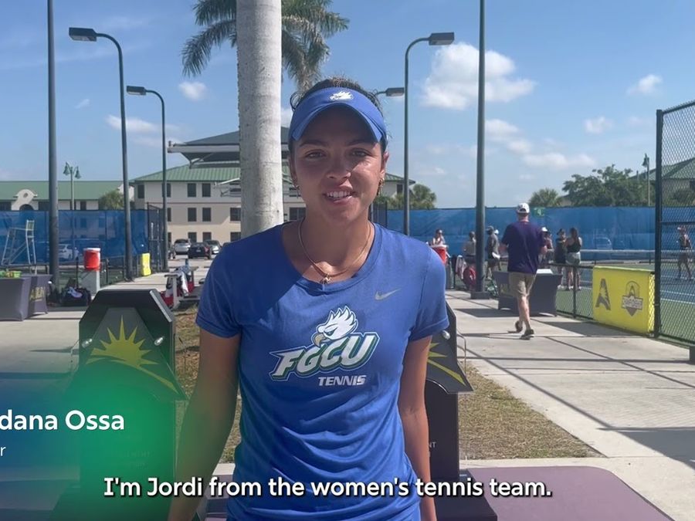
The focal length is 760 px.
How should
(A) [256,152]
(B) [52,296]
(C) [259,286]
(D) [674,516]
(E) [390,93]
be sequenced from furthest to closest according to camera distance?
1. (E) [390,93]
2. (B) [52,296]
3. (A) [256,152]
4. (D) [674,516]
5. (C) [259,286]

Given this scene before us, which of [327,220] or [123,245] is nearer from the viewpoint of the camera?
[327,220]

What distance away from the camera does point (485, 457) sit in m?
5.61

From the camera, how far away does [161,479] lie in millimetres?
3737

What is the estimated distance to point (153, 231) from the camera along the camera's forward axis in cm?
3561

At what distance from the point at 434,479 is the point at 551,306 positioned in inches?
458

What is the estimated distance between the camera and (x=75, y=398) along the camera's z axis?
3729 millimetres

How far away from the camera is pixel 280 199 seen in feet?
24.3

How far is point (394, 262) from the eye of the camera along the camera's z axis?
1996 mm

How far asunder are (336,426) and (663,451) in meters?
4.75

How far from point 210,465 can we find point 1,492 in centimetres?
349

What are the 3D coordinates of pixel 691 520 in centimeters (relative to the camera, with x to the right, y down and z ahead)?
(199, 151, 446)

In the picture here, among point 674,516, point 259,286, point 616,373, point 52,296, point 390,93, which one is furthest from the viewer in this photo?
point 390,93

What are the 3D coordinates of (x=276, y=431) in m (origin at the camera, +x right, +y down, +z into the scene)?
(-0.17, 0.42, 1.85)

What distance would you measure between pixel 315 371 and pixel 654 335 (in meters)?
11.2

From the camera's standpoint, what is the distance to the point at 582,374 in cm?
888

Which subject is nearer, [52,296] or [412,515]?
[412,515]

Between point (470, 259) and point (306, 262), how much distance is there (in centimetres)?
2132

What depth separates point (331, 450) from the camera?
1849 millimetres

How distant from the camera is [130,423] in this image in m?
3.71

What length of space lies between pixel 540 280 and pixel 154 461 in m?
12.5

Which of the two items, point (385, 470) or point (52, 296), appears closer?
point (385, 470)

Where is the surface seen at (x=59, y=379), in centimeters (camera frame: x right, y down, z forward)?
(-317, 131, 830)
